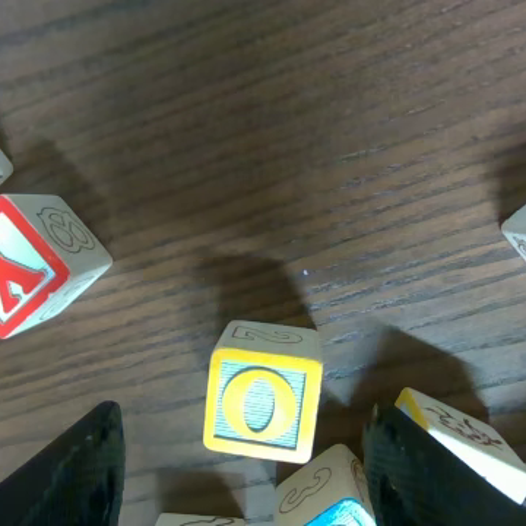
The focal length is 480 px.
(1) Suppose a hand passes sideways just in front of the lens, blocking the red-lettered cube seen at (27, 257) later than the pale yellow-faced cube seen at (465, 436). From which side, left or right, did it enter?
Solution: Right.
(2) Reading the image from its left edge, does the pale yellow-faced cube seen at (465, 436) come later than the red-lettered cube seen at (27, 257)?
Solution: Yes.
(3) Would a line sliding down from the top of the photo reach the pale yellow-faced cube seen at (465, 436) before the red-lettered cube seen at (27, 257)?
Solution: No.
(4) If a gradient fades the image to black at its bottom edge, which of the red-lettered cube seen at (27, 257) or the pale yellow-faced cube seen at (465, 436) would be dimmed more?
Solution: The pale yellow-faced cube.
